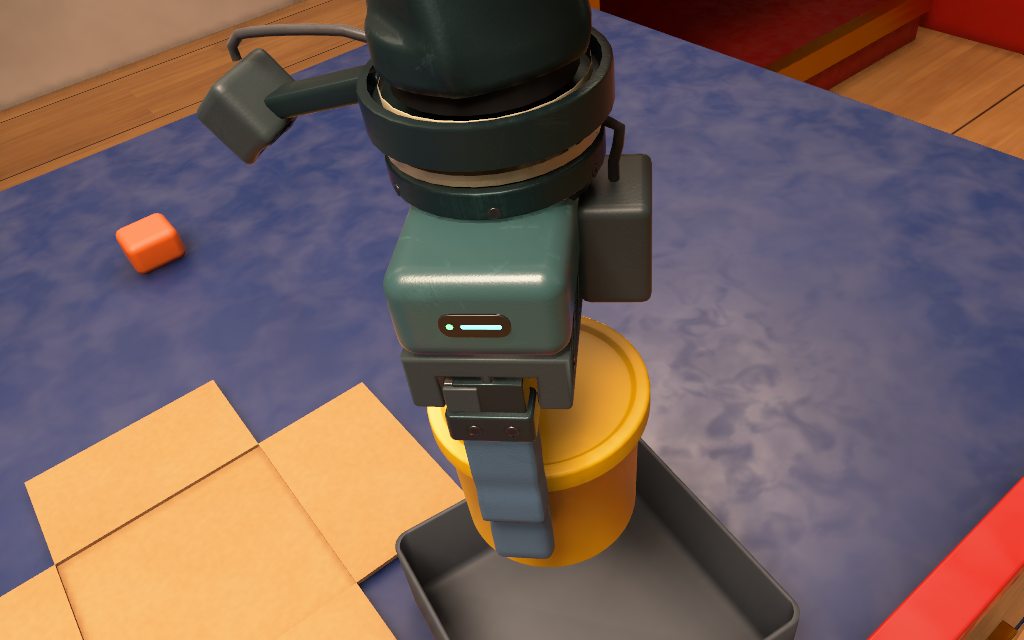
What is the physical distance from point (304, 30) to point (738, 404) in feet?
1.444

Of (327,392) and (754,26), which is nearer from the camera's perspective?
(327,392)

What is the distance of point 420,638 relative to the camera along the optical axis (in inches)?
18.73

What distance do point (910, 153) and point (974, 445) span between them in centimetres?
36.5

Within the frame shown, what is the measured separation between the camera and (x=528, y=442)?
0.234 metres

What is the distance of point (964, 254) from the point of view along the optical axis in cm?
67.0

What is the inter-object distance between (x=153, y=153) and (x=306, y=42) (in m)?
2.502

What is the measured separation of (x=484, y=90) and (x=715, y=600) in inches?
14.79

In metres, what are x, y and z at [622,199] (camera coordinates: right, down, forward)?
(0.031, -0.034, 0.228)

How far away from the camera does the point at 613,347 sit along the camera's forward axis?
31.4cm

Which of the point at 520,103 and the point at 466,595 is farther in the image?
the point at 466,595

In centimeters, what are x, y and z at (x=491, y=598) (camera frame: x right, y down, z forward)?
(-1.2, 16.9, 48.6)

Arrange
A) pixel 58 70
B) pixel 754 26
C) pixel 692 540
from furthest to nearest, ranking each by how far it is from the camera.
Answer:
1. pixel 58 70
2. pixel 754 26
3. pixel 692 540

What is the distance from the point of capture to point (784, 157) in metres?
0.806

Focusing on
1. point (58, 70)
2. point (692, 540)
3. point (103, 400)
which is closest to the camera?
point (692, 540)

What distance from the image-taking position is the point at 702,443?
557 mm

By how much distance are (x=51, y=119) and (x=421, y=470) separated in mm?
3059

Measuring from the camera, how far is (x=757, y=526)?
505 millimetres

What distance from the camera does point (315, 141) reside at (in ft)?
3.090

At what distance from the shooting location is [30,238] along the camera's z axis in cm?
85.5

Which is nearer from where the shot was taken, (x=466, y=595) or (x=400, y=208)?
(x=466, y=595)

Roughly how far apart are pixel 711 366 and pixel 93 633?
0.456m

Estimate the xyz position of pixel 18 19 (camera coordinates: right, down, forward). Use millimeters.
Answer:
(-1840, -1120, 2986)
